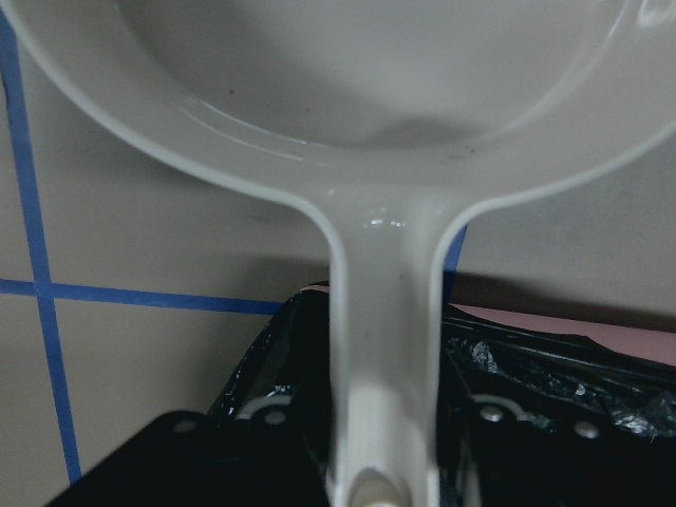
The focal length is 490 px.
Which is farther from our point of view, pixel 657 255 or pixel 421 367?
pixel 657 255

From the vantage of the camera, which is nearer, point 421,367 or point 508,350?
point 421,367

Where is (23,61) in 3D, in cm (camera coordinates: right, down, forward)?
(-15.8, -9.3, 24.0)

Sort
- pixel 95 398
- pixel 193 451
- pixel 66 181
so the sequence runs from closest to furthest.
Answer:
pixel 193 451 < pixel 66 181 < pixel 95 398

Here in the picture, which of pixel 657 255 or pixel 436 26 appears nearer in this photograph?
pixel 436 26

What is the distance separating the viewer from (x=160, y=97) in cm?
16.3

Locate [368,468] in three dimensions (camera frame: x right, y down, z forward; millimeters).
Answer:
(6, 57, 130)

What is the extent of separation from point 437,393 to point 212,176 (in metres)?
0.081

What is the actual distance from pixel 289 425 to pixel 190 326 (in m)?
0.225

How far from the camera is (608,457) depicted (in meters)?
0.094

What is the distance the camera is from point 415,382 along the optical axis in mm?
132

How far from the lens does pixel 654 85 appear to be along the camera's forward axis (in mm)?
157

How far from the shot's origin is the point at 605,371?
22.7 centimetres

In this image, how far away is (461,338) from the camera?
9.57 inches

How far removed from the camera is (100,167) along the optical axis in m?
0.264

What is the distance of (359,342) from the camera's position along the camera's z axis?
0.440ft

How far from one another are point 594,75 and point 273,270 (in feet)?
0.635

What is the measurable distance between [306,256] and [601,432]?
0.688 feet

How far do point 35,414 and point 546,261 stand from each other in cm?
35.0

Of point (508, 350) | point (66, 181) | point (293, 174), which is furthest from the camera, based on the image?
point (66, 181)

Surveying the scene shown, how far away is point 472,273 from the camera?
302 mm

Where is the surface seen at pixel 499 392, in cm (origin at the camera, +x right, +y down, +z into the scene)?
(3.6, 3.3, 11.6)
